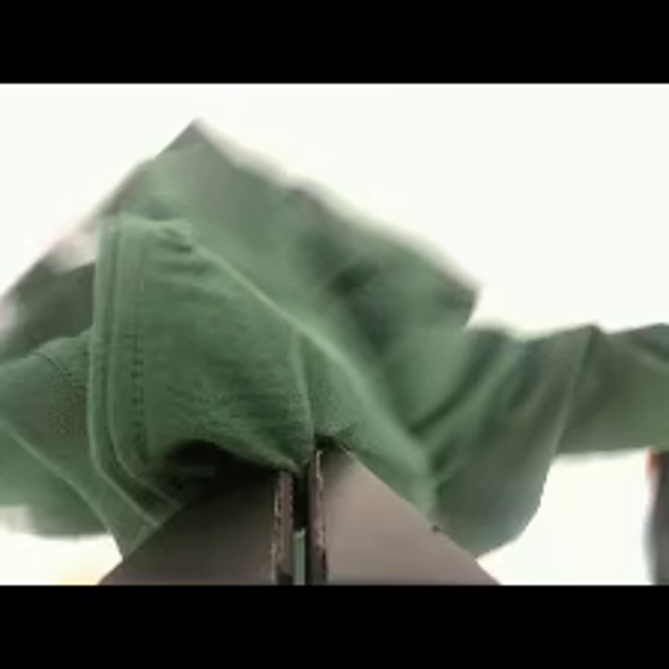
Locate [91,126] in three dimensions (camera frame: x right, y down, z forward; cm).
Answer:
(-9.4, -9.3, 30.4)

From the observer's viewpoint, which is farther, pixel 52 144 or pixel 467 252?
pixel 467 252

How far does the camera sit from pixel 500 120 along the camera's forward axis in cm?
49.9

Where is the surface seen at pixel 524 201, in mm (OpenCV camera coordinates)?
(157, -107, 532)

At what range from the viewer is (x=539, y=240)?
1.751 feet

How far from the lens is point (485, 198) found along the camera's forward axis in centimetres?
50.0

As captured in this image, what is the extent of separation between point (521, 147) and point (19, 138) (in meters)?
0.363

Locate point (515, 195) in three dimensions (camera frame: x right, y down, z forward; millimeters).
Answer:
(148, -110, 524)

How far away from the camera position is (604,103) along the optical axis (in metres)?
0.551

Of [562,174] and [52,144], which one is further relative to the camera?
[562,174]

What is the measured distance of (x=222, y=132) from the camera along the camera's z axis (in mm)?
350

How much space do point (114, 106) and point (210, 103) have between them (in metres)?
0.051

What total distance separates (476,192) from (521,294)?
0.085m

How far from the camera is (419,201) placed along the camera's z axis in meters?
0.456

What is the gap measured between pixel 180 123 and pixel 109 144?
38 millimetres

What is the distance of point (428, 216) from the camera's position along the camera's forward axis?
0.461 m

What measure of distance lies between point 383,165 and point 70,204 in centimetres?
19.8

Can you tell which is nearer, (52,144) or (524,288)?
(52,144)

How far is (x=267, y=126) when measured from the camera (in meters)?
0.367

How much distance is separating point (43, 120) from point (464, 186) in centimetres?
28.8

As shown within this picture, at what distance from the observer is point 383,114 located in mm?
424
